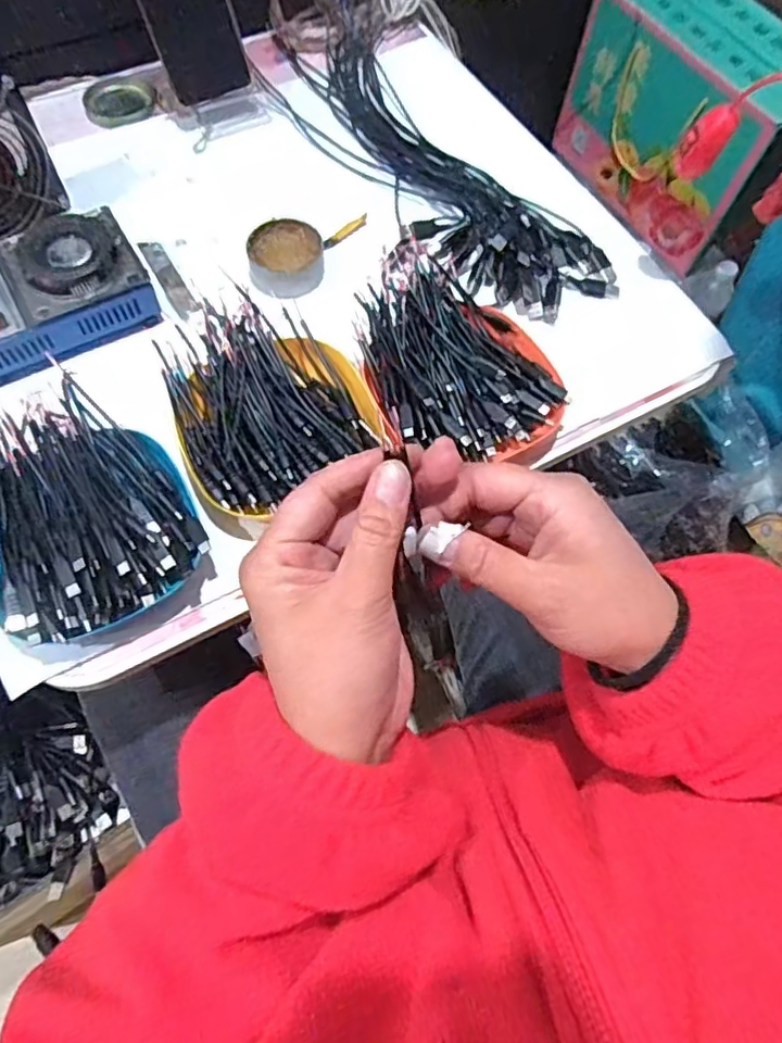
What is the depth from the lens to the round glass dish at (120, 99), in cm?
66.4
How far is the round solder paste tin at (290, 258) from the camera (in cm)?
56.5
